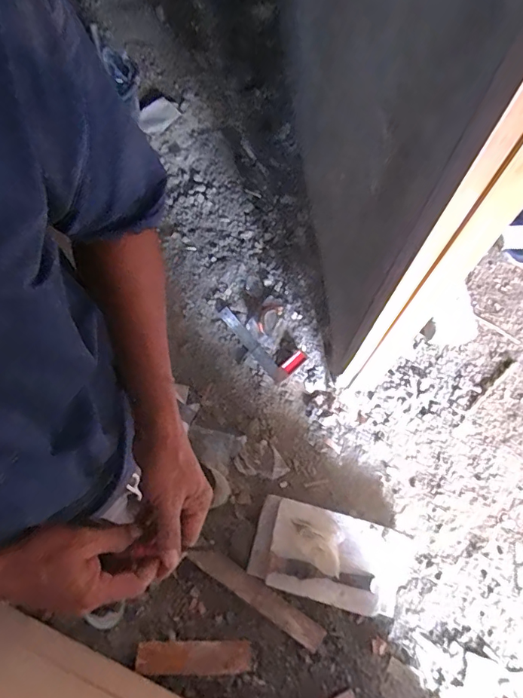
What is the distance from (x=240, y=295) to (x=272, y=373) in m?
0.274

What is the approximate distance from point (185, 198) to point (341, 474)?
3.443 feet

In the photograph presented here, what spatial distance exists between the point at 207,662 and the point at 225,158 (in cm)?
156.2

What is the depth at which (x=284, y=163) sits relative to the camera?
1575 millimetres

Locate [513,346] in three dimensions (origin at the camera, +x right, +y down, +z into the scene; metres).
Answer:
(0.784, -0.008, 1.428)

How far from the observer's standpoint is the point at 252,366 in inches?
55.14

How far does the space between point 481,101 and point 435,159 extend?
179 millimetres

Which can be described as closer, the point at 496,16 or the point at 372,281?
the point at 496,16

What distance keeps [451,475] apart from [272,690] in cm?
71.4

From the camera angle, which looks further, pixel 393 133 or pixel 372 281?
pixel 372 281

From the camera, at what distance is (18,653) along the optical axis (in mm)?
979

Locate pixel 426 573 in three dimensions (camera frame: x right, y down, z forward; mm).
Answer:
(433, 587, 1203)

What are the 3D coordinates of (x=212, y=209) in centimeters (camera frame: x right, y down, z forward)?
(-17.0, -48.9, 160.7)

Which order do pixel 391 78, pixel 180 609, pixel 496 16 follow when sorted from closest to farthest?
pixel 496 16, pixel 391 78, pixel 180 609

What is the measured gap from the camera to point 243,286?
1.470 metres

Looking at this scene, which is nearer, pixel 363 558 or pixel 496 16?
pixel 496 16

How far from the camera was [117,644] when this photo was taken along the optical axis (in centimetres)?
113.1

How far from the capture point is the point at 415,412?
1.338 meters

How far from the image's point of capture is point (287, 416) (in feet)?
4.435

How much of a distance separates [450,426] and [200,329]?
80.4 centimetres

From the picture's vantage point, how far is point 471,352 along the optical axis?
1.414 m

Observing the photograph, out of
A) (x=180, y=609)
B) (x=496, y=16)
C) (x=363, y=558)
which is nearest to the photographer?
(x=496, y=16)

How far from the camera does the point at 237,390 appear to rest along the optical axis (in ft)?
4.571
